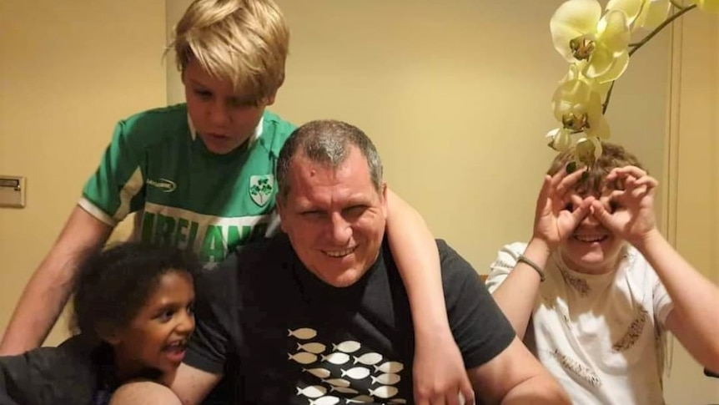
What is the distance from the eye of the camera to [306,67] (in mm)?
2215

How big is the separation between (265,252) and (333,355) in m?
0.23

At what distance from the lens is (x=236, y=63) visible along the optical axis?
45.4 inches

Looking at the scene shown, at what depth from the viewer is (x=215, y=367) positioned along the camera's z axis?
4.25 feet

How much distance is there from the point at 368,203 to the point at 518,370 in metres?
0.39

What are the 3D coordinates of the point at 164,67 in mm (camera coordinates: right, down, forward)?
(-567, -393, 2080)

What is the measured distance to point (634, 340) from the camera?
4.80 ft

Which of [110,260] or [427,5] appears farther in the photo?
[427,5]

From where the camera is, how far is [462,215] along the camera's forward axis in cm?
239

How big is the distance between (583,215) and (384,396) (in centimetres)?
54

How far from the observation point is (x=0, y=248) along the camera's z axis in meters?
2.09

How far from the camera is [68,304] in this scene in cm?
131

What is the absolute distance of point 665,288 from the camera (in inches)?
54.6

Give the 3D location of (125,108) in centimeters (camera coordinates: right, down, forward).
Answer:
(-68, -28, 209)

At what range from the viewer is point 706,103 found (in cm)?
243

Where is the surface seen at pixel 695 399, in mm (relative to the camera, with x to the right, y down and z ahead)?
(1141, 669, 2430)

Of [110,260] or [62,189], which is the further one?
[62,189]

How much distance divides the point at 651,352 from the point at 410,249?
0.61 metres

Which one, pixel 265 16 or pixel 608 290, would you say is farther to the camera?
pixel 608 290

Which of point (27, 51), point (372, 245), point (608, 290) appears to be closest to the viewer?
point (372, 245)

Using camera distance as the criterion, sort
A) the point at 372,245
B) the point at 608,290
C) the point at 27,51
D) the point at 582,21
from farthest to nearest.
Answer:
the point at 27,51
the point at 608,290
the point at 372,245
the point at 582,21

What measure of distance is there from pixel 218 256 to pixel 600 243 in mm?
771

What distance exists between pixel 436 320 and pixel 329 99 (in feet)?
3.94
